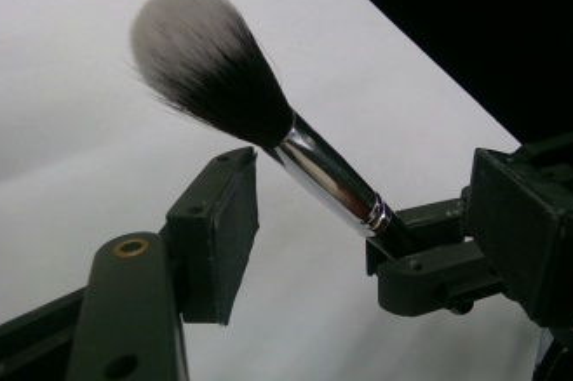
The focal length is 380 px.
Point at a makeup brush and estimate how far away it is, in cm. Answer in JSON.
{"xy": [201, 61], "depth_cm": 7.3}
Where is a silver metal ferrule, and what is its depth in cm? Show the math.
Pixel: (309, 159)
Edges: (315, 195), (346, 164)
Span in the image = √((346 − 315)² + (195 − 164)²) = 44 px
Actual span ≈ 1.2 cm
Distance from the camera = focal length × actual span ÷ span in the image = 380 × 1.2 ÷ 44 = 10.4 cm
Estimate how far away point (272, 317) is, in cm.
19.8
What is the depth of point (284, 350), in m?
0.19
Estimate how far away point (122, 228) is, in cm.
18.6
